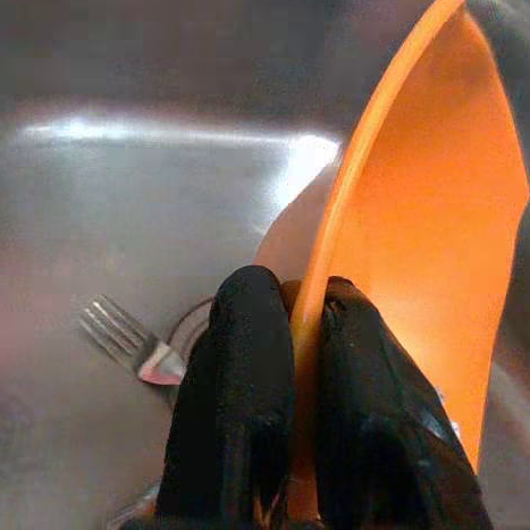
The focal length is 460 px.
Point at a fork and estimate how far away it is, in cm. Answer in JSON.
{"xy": [127, 342], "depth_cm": 22.7}
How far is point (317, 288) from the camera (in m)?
0.08
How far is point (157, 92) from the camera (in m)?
0.28
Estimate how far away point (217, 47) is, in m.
0.28
